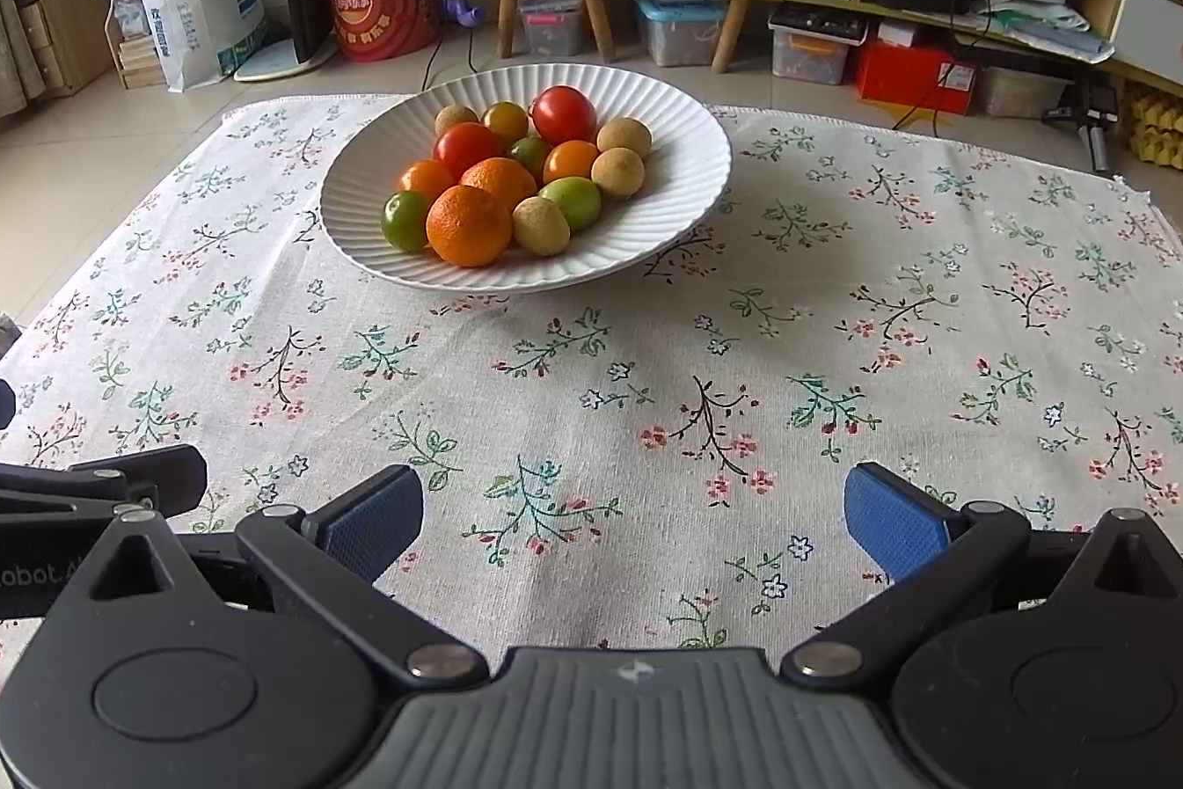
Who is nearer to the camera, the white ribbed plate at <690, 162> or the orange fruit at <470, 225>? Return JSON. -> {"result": "orange fruit"}
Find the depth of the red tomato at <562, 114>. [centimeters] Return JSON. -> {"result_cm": 33.6}
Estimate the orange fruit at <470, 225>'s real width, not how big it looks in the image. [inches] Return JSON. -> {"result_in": 1.3}
